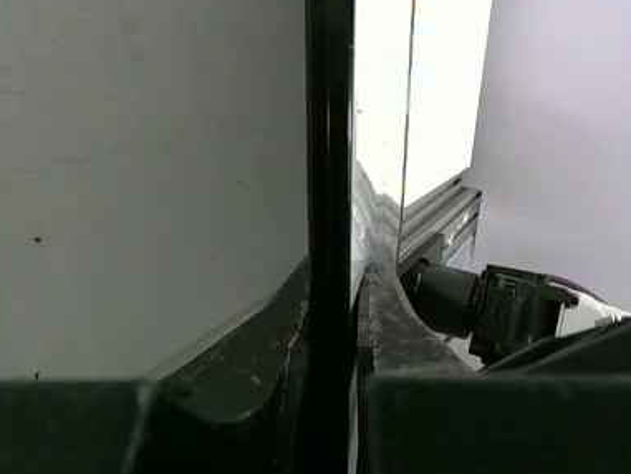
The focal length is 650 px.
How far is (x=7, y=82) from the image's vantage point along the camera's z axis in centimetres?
18.2

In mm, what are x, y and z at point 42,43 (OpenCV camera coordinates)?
(-78, -55, 189)

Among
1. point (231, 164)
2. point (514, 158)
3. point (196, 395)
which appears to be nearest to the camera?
point (196, 395)

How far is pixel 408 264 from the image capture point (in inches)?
23.01

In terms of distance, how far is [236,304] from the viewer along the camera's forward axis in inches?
12.75

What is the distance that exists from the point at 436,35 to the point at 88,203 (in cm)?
38.9

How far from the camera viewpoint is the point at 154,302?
0.865 ft

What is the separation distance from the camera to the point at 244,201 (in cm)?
31.0

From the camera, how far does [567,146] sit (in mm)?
783

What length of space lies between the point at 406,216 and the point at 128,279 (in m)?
0.353

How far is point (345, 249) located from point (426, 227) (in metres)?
0.552

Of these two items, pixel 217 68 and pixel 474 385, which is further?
pixel 217 68

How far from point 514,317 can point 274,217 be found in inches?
11.29

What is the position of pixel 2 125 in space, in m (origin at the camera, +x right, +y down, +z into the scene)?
(-0.086, -0.031, 0.184)

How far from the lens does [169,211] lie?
0.853ft

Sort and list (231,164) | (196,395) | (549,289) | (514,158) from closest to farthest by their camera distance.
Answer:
(196,395)
(231,164)
(549,289)
(514,158)

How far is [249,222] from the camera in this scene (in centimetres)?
31.9

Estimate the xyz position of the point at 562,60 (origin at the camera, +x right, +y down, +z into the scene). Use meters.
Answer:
(0.300, -0.214, 0.756)

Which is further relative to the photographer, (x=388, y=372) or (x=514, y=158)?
(x=514, y=158)

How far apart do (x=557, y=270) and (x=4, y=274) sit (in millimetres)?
755

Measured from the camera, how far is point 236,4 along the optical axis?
0.270 meters

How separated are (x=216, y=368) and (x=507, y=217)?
0.801 metres

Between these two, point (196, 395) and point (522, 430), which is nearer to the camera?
point (522, 430)
